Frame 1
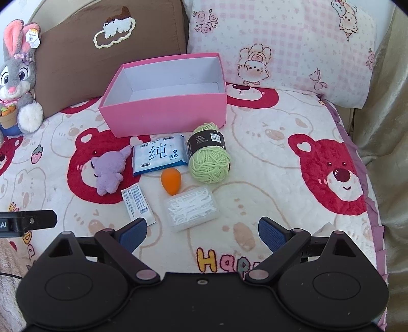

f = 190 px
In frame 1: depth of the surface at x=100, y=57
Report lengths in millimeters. It's about 437 mm away.
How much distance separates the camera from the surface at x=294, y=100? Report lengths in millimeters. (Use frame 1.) The depth is 493 mm.
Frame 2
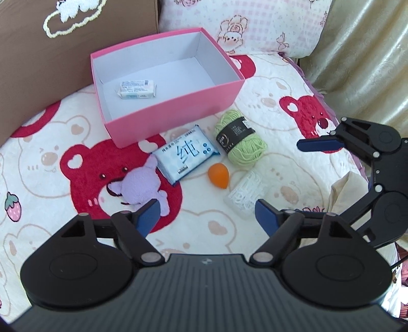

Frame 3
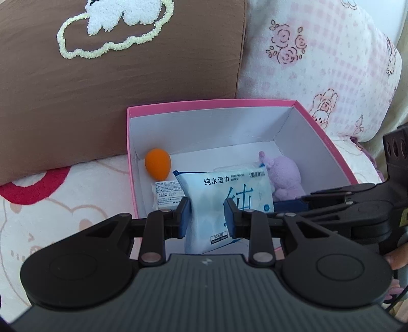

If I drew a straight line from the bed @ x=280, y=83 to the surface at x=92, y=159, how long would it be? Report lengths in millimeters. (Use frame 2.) Best guess: 557 mm.
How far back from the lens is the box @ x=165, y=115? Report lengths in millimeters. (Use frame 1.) Its depth is about 397 mm.
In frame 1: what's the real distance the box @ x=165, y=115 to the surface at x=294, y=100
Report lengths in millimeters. 382 mm
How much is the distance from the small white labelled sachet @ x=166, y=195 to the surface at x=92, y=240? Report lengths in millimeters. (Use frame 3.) Close to 190 mm.
